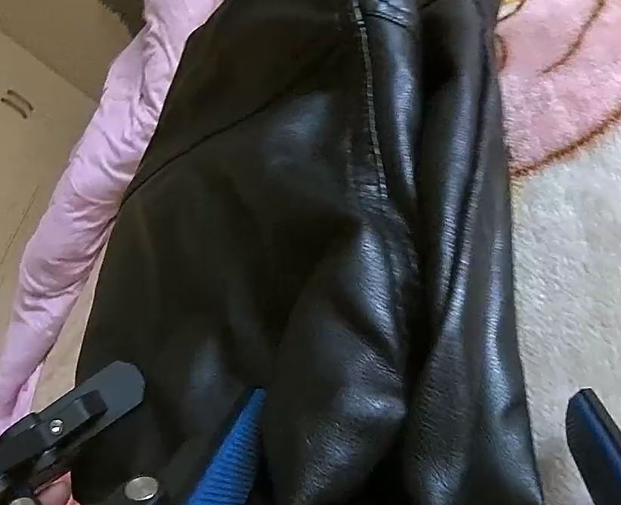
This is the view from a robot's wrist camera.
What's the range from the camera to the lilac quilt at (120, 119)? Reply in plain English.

The camera sees the lilac quilt at (120, 119) at a depth of 33.5 inches.

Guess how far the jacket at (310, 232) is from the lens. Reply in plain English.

Seen from the camera, the jacket at (310, 232) lies at a depth of 4.7 inches.

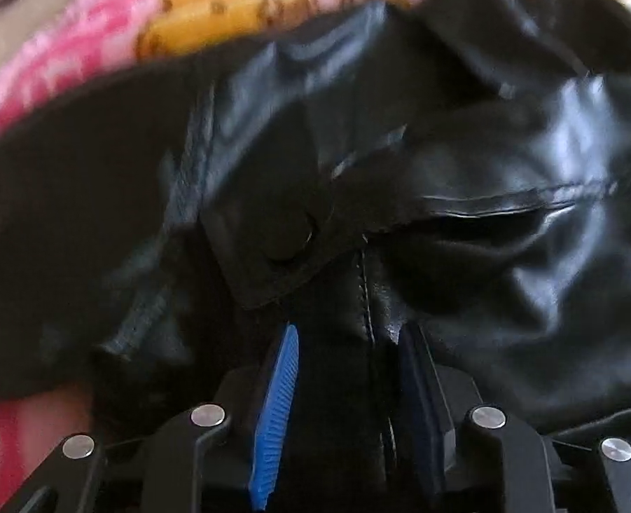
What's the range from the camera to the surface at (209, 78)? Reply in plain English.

The camera sees the surface at (209, 78) at a depth of 6.7 inches.

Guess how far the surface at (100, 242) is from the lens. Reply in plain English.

Seen from the camera, the surface at (100, 242) lies at a depth of 5.4 inches.

